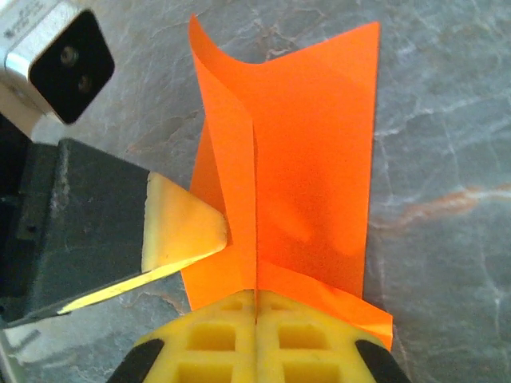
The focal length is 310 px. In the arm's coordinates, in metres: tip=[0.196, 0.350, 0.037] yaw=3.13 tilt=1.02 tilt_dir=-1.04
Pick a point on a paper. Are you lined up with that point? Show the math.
Paper: pixel (283, 165)
Going straight down, the gripper lands at: (300, 306)
Offset right in the image ≈ -0.003 m
Offset up in the image ≈ 0.054 m
Image right, in the arm's axes = (cos(yaw), sin(yaw)) = (cos(3.13), sin(3.13)) = (-1.000, 0.012)
Image up, in the arm's axes = (-sin(yaw), cos(yaw)) = (-0.012, -1.000)
Move = offset right × image right + offset up × image up = -0.003 × (-1.000, 0.012) + 0.054 × (-0.012, -1.000) = (0.002, -0.054) m
Target = tip + move = (0.196, 0.350) + (0.002, -0.054) = (0.198, 0.296) m
Length of the move = √(0.002² + (-0.054)²) = 0.054 m
Lined up (within 0.02 m)? 0.054 ≥ 0.02, so no
